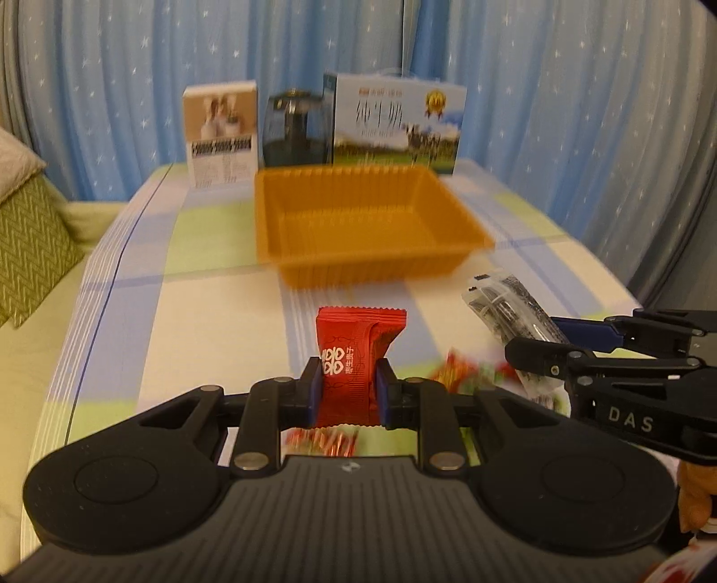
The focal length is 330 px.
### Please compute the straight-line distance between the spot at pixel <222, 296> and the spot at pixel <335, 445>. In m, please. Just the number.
0.217

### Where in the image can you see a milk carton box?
<396, 126>

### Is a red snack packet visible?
yes

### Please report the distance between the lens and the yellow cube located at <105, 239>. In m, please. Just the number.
yellow cube not visible

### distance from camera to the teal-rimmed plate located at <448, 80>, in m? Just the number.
teal-rimmed plate not found

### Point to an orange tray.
<362, 224>

